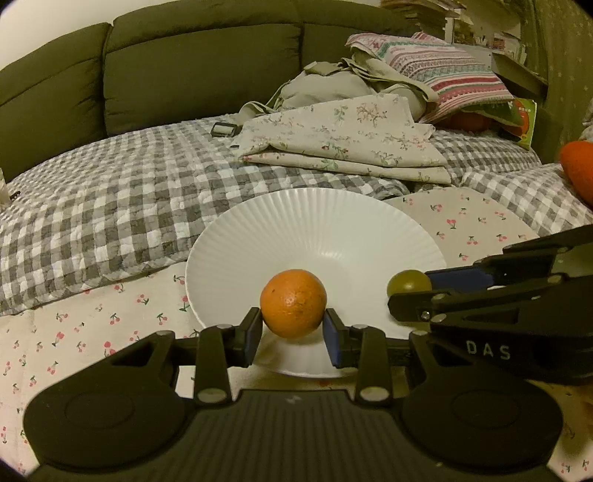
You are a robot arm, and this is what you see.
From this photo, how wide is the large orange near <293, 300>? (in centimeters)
3.7 cm.
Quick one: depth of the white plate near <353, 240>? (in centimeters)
26.9 cm.
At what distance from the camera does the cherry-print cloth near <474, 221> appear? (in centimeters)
28.9 cm.
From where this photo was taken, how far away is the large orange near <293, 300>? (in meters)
0.142 m.
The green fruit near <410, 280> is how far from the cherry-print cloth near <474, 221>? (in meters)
0.198 m.
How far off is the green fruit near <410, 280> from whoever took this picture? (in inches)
6.7 in.
